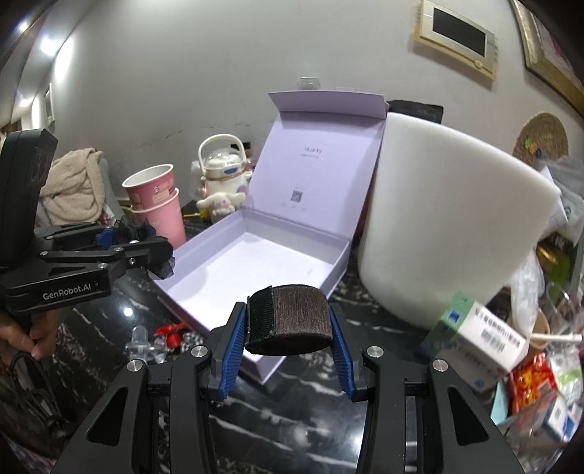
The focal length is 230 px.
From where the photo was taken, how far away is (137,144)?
73.3 cm

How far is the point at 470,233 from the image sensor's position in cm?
16.3

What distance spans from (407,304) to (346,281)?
10.8 cm

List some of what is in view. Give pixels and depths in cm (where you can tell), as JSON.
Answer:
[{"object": "brown band", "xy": [292, 319]}, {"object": "framed panel", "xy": [456, 31]}, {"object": "white kettle", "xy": [222, 164], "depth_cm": 38.2}, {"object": "medicine carton", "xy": [481, 335]}]

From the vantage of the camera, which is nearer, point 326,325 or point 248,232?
point 326,325

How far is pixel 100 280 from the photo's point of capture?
0.304ft

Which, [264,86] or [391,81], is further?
[264,86]

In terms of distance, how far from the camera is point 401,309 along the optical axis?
269 mm

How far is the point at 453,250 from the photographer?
18.7 centimetres

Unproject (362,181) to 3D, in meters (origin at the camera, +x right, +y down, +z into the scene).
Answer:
(0.115, -0.105, 0.323)

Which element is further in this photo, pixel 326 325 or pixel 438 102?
pixel 438 102

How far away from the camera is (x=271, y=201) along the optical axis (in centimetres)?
39.4

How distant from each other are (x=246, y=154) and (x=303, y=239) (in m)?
0.36

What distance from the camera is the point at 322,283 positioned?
266 mm

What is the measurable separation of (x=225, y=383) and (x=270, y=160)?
1.322 feet

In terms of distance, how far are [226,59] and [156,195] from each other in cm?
50.5

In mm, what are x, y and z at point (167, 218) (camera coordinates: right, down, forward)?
(-185, -47, 308)

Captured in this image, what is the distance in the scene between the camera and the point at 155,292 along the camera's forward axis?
0.33 m
